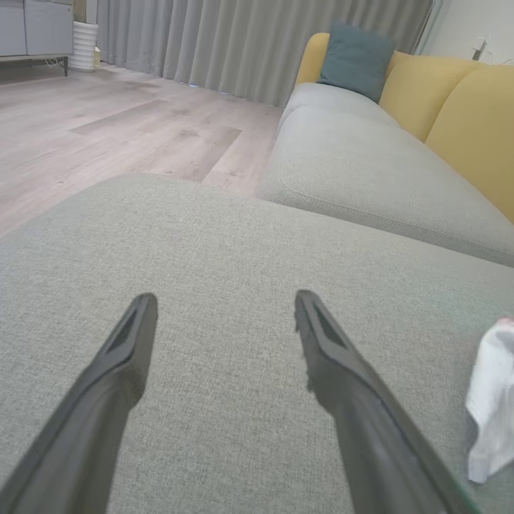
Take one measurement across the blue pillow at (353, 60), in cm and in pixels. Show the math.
Actual size ~ 43.8 cm
Edge pixels: (326, 53), (386, 70)
Size in the image = sqrt((386 - 326)**2 + (70 - 53)**2) = 62 px
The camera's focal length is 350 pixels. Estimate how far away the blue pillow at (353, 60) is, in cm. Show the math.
Depth = focal length * actual size / size in the image = 350 * 43.8 / 62 = 247.3 cm
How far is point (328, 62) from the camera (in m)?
2.46
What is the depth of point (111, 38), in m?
3.55
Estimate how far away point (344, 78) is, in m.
2.44
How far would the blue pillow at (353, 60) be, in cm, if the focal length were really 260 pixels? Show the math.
Depth = focal length * actual size / size in the image = 260 * 43.8 / 62 = 183.7 cm
